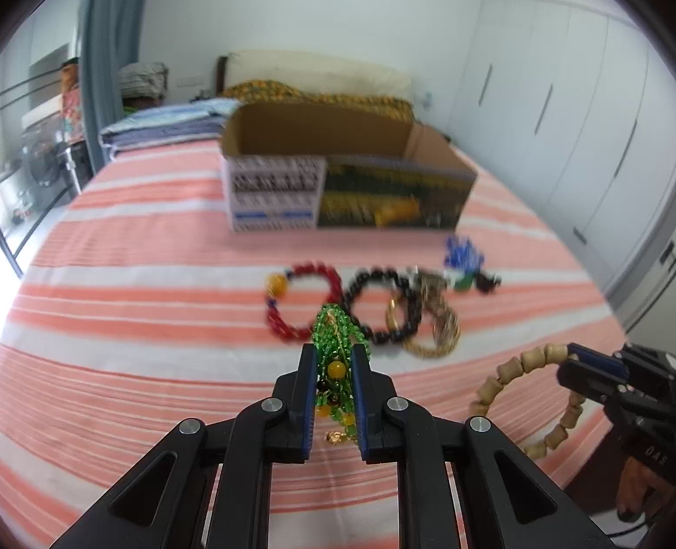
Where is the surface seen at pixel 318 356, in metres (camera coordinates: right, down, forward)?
(-0.008, 0.037, 0.116)

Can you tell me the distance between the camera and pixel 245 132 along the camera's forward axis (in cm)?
34.2

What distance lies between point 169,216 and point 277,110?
0.215m

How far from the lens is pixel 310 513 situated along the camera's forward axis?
0.338 ft

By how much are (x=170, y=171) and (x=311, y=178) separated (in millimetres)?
255

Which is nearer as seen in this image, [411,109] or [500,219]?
[500,219]

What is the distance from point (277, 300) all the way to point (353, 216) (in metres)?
0.123

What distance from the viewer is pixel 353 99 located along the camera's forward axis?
6.417 ft

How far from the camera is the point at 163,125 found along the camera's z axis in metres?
0.388

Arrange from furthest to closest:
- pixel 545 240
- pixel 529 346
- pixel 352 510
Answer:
1. pixel 545 240
2. pixel 529 346
3. pixel 352 510

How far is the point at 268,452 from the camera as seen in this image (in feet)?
0.208

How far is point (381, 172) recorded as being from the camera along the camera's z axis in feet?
0.794

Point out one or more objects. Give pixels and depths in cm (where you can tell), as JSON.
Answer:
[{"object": "green bead string", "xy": [334, 344]}, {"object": "yellow patterned blanket", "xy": [325, 97], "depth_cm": 190.0}, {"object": "red bracelet", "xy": [301, 300]}, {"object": "gold bangle", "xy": [439, 339]}, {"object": "open cardboard box", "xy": [347, 186], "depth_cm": 24.7}, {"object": "black bracelet", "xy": [380, 307]}]

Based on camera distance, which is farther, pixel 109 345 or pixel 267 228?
pixel 267 228

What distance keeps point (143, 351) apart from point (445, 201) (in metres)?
0.328

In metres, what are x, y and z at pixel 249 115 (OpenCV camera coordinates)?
(-0.125, -0.230, 0.326)

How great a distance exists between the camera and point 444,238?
317mm

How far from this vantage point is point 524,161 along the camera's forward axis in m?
1.700
